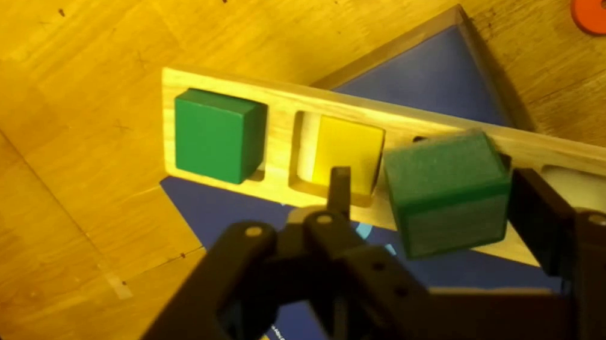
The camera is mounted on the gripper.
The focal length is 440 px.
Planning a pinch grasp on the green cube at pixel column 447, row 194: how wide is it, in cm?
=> approx. 4.1 cm
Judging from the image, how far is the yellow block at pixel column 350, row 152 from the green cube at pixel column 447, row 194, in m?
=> approx. 0.052 m
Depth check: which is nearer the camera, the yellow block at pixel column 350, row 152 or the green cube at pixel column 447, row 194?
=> the green cube
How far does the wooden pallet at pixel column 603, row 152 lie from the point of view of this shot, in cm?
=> approx. 16.9 cm
